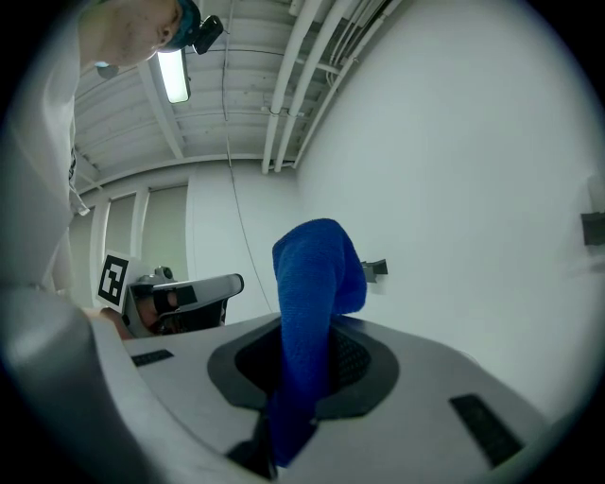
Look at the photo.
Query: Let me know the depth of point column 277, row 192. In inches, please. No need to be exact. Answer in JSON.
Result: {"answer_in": 77}
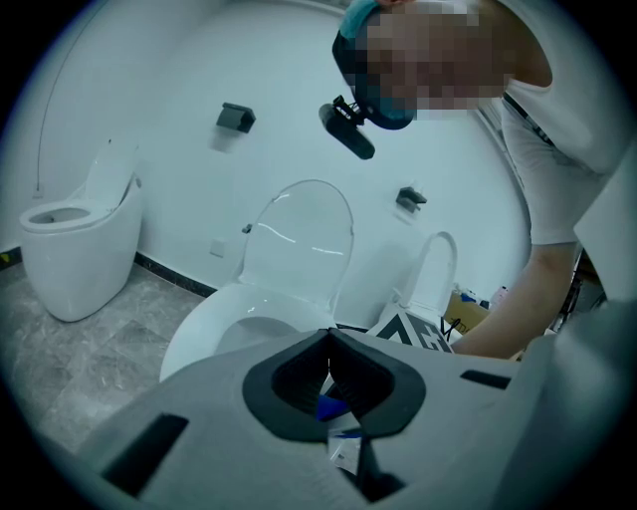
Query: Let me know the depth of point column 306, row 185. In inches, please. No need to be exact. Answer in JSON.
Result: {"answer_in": 20}
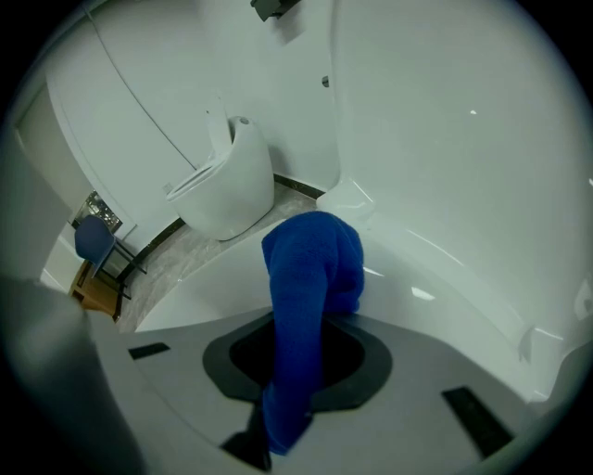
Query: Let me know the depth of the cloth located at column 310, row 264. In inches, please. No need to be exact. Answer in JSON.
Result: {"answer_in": 3}
